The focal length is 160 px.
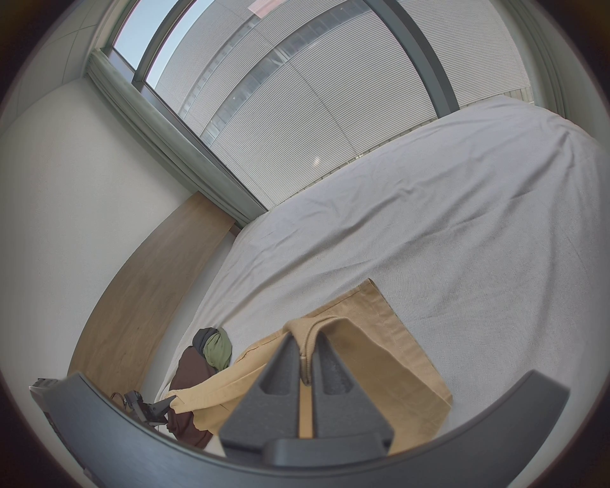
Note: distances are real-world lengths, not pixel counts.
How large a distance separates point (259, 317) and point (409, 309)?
37.9 cm

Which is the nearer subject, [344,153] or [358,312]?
[358,312]

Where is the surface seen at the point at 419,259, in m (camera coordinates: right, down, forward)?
(0.205, 0.027, 0.257)

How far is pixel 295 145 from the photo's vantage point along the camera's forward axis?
3.046 feet

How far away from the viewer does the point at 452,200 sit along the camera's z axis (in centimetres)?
27.3

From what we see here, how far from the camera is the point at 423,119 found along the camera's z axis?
0.660 m

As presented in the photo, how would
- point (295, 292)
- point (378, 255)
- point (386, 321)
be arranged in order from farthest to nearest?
point (295, 292) > point (378, 255) > point (386, 321)

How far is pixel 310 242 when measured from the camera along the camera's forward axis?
1.712ft

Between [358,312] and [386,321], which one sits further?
[358,312]

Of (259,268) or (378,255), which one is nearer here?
(378,255)

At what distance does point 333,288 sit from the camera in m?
0.343

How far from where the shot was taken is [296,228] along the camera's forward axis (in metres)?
0.670

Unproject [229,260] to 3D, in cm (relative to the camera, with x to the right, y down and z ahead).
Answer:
(-46.5, 9.9, 97.7)

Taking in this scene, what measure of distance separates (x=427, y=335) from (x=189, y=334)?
3.016ft

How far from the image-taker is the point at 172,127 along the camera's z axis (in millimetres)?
771

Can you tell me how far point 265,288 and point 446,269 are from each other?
475 mm

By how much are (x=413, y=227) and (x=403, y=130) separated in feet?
2.681

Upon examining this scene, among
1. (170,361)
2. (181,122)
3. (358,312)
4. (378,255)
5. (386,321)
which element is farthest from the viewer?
(181,122)

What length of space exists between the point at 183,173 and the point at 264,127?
68.3 centimetres

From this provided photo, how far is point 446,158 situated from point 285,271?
1.980 ft

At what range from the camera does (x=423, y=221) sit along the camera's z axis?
0.299 meters

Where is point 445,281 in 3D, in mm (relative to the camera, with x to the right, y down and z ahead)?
(218, 58, 202)

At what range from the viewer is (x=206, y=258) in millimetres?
1011
